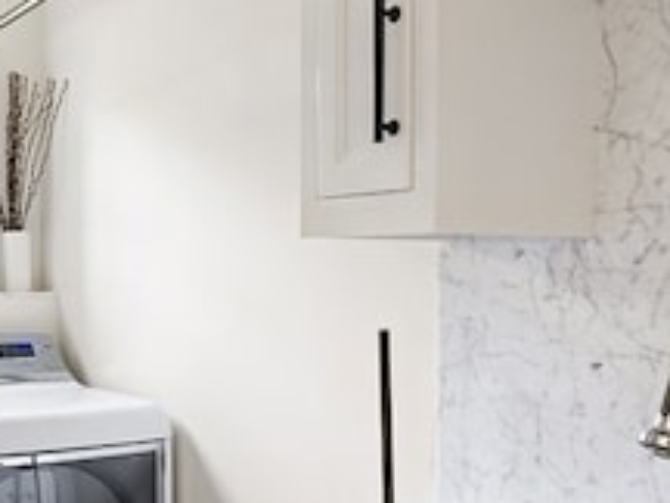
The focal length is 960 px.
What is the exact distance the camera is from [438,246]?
1725 mm

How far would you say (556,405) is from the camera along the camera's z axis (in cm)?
154

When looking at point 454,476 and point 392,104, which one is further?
point 454,476

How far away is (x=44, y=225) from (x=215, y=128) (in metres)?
1.05

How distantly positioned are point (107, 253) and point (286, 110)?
2.99 feet

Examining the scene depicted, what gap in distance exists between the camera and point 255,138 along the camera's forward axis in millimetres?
2158

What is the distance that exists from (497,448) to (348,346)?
1.33ft

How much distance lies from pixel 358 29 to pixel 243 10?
841 millimetres

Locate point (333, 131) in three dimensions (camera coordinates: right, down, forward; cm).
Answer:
(-1, -17, 144)

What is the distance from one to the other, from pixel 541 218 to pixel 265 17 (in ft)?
3.04

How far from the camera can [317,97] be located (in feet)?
4.80

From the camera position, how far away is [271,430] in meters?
2.12

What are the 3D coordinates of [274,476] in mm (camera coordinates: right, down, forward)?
(-140, 497, 2104)

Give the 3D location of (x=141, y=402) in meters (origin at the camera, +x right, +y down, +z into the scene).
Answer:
(-0.49, 0.38, 2.36)

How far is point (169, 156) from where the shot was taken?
2449 mm

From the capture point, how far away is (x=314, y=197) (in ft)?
4.81

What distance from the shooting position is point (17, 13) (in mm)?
2684

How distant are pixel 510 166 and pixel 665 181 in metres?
0.21

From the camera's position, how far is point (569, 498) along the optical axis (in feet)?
4.97
